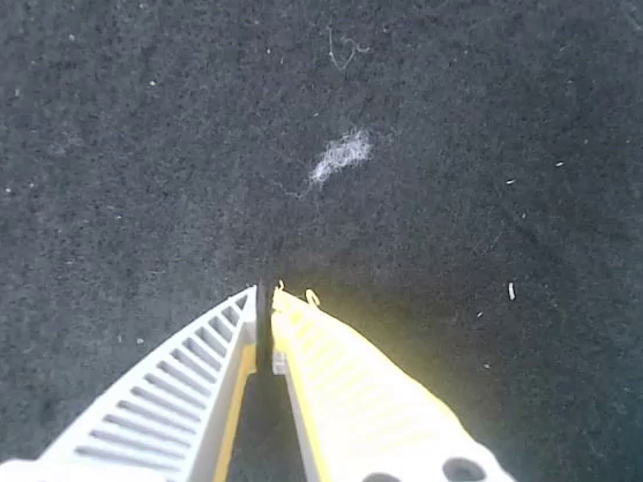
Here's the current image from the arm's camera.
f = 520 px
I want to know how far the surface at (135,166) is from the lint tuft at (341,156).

54 millimeters

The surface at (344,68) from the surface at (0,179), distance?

94 millimeters

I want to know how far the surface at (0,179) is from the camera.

134 millimeters

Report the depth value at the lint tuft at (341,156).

137 millimeters

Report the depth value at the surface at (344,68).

139 millimeters

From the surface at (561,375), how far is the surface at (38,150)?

147 millimeters

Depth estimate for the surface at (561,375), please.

138 millimeters

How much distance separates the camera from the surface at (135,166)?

136 millimeters

